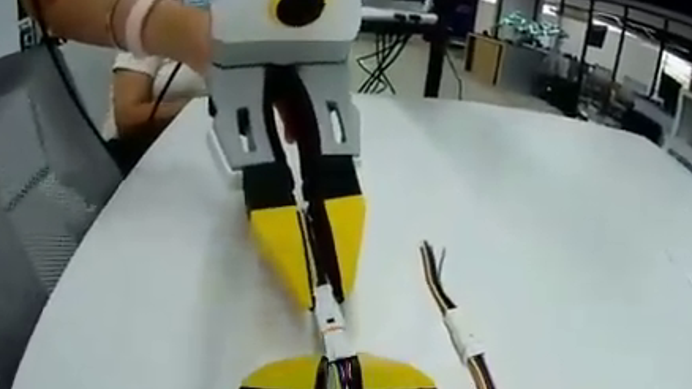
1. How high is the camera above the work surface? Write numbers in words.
Fifteen centimetres.
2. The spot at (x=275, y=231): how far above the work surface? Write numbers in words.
Six centimetres.
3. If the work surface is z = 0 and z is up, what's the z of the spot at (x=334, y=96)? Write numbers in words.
Ten centimetres.
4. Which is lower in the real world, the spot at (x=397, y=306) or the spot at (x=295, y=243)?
The spot at (x=397, y=306).
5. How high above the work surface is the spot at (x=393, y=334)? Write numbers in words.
Zero centimetres.
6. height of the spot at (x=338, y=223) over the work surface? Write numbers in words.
Six centimetres.
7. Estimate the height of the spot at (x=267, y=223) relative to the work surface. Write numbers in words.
Seven centimetres.
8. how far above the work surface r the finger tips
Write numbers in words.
Four centimetres.
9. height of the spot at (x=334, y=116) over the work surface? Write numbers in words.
Ten centimetres.
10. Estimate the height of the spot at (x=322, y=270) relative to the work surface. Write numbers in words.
Four centimetres.
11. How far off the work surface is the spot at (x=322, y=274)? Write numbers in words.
Four centimetres.
